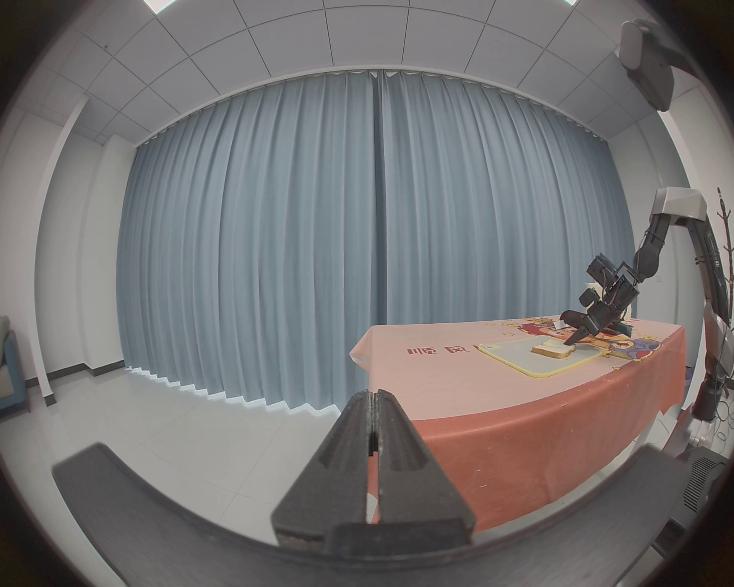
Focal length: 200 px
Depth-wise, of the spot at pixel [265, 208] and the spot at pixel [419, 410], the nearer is the spot at pixel [419, 410].
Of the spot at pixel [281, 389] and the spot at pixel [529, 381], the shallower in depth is the spot at pixel [529, 381].
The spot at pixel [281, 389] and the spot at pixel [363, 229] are 1.3 meters apart.
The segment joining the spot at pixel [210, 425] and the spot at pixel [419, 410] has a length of 1.5 meters.
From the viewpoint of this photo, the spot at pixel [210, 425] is 1.0 meters away.
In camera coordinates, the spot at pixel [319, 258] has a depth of 1.3 meters.
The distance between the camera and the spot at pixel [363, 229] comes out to 1.2 meters.
